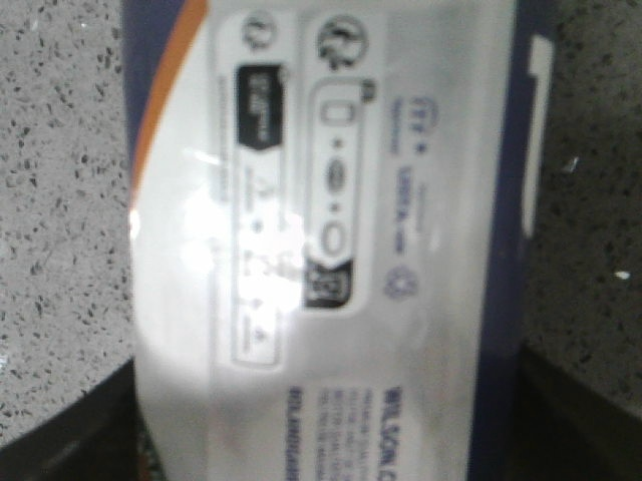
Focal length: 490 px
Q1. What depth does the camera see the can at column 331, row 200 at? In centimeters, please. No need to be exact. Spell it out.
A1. six centimetres

